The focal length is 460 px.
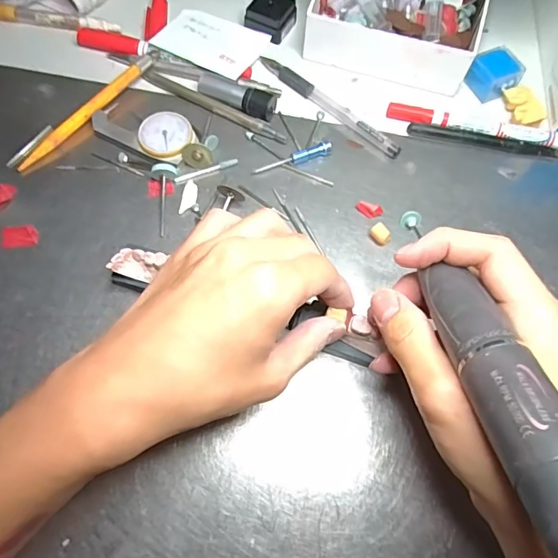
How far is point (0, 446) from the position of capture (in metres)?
0.18

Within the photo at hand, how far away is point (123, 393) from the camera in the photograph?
174mm

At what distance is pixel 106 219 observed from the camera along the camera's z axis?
1.008ft

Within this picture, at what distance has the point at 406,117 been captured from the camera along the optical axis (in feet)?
1.15

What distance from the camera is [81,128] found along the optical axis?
0.34 m

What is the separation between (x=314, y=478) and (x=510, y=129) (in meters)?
0.28

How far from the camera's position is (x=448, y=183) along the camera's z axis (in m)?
0.33

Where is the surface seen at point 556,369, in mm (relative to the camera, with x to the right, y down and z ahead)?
(105, 35, 178)

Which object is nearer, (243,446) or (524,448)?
(524,448)

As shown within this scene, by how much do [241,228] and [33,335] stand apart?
0.15 meters

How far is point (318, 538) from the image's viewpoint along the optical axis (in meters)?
0.24

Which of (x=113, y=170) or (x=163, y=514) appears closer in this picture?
(x=163, y=514)

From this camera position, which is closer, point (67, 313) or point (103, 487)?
point (103, 487)

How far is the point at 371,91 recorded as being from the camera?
0.37 metres

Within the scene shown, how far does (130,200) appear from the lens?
0.31m

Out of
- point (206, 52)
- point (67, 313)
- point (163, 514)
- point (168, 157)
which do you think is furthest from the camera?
point (206, 52)

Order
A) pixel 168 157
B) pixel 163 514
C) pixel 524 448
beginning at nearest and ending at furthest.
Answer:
pixel 524 448
pixel 163 514
pixel 168 157

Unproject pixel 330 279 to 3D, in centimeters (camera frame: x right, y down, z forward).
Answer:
(2.4, 0.0, 21.9)

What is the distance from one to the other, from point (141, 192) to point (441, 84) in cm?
23.8

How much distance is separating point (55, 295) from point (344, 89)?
262 millimetres

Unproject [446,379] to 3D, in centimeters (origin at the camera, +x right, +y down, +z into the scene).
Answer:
(6.5, 4.0, 18.2)

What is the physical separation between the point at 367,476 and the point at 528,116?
0.28m

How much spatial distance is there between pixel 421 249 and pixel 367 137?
0.16 metres
